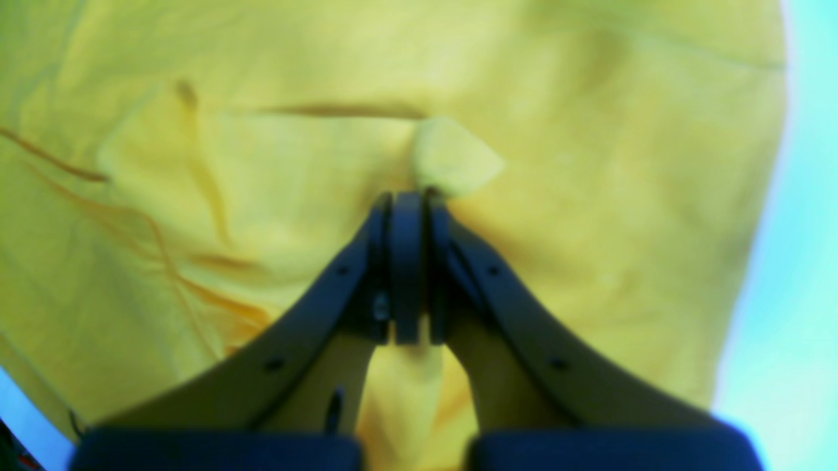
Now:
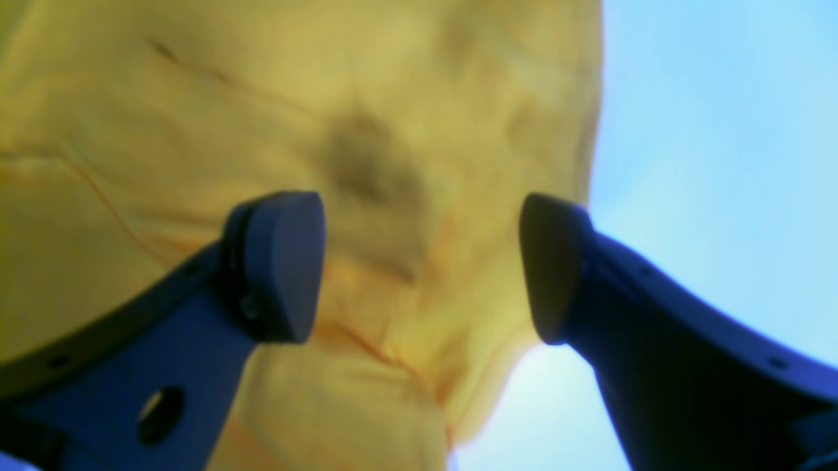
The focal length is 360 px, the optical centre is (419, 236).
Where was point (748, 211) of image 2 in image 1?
out of view
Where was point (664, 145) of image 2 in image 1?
out of view
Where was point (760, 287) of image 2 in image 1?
out of view
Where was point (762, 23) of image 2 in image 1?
out of view
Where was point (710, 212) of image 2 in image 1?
out of view
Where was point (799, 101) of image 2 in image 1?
out of view
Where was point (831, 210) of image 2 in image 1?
out of view
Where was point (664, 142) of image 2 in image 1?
out of view
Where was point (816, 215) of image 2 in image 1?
out of view
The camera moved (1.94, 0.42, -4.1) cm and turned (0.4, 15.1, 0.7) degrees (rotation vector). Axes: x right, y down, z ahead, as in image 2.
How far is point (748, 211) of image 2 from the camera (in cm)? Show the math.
In image 1: out of view, so can't triangulate
Depth by eye: about 21.4 cm
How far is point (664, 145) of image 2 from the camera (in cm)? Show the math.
In image 1: out of view, so can't triangulate
Depth by eye: about 21.1 cm
